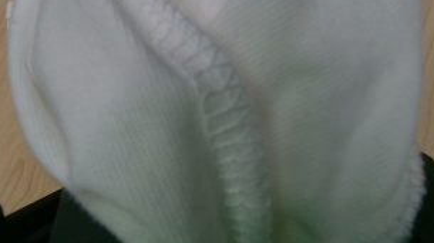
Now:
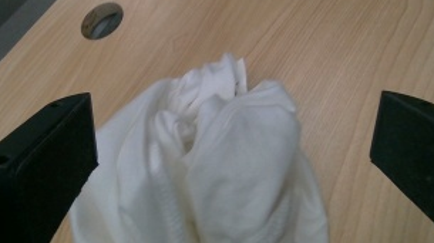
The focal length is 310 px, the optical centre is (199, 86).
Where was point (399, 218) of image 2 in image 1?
[432, 120]
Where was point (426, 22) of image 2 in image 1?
out of view
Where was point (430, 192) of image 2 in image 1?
on the gripper
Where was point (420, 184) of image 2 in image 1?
on the gripper
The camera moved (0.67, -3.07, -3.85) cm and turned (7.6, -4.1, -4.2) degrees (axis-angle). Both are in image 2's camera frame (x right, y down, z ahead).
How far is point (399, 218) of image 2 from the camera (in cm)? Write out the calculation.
Same point in image 1: (432, 120)
Lens distortion: small
Corrected for the turn = (432, 120) rotated by (-7.6, 4.1, 4.2) degrees = (471, 185)
Shift in x = 471 - 399 = 72 px
Pixels from centre = 471 - 199 = 272 px
Depth = (focal length · move right - pixels from centre · move ahead) / shift = (310 · 0.67 - 272 · (-3.85)) / 72 = (207.7 - (-1047.2)) / 72 = 1254.9 / 72 = 17.4 cm
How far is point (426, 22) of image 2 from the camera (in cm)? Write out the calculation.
Same point in image 1: out of view, so can't triangulate
Estimated depth ≈ 22.3 cm
